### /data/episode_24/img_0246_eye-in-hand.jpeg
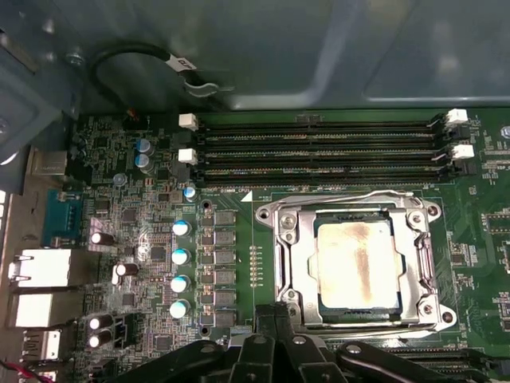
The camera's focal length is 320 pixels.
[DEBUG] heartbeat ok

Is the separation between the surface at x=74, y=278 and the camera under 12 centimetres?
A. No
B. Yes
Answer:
A. No
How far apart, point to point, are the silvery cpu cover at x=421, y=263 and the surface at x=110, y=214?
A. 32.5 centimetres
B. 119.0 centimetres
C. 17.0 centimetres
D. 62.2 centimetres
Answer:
C. 17.0 centimetres
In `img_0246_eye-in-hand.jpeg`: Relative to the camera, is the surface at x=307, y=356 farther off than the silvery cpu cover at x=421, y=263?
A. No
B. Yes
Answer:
A. No
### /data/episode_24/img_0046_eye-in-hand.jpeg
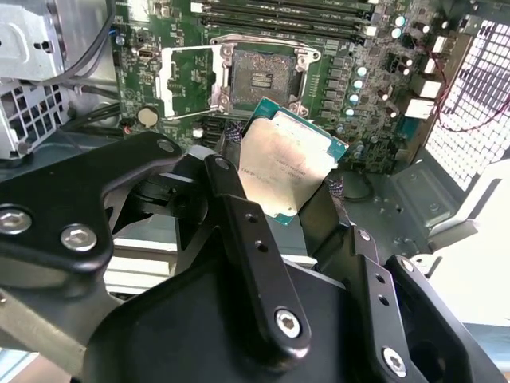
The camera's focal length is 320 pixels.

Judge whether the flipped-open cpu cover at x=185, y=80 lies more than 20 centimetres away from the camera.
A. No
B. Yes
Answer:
B. Yes
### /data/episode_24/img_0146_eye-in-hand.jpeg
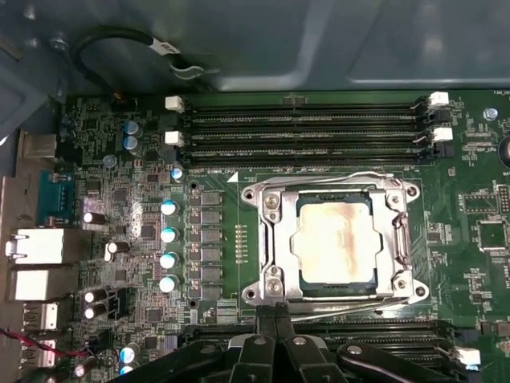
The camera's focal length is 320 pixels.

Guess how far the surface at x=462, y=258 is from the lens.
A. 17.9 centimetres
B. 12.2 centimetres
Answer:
A. 17.9 centimetres
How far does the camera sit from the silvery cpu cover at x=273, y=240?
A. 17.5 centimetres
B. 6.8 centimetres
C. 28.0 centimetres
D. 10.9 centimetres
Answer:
A. 17.5 centimetres
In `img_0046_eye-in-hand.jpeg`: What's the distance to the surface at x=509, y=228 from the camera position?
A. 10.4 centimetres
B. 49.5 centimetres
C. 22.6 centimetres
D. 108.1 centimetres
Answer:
C. 22.6 centimetres
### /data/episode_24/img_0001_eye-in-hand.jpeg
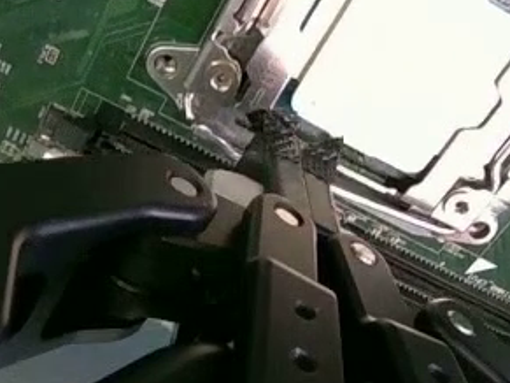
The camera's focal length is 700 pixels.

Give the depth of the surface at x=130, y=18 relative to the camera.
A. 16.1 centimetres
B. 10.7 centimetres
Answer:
A. 16.1 centimetres
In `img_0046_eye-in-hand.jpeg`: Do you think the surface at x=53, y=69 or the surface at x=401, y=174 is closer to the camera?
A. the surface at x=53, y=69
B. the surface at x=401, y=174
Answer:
A. the surface at x=53, y=69
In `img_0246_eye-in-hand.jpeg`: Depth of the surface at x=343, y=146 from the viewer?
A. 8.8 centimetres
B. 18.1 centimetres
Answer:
B. 18.1 centimetres
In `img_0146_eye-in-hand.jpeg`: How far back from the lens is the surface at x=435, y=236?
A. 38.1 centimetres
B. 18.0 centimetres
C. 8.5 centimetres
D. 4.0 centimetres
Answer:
B. 18.0 centimetres
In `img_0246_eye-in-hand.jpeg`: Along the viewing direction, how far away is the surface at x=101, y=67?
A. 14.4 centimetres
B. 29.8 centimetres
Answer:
A. 14.4 centimetres
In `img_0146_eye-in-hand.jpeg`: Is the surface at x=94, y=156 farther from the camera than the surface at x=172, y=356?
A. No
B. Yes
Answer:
B. Yes
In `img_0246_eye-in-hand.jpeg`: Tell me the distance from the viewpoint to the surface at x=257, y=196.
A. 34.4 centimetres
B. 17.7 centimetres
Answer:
B. 17.7 centimetres
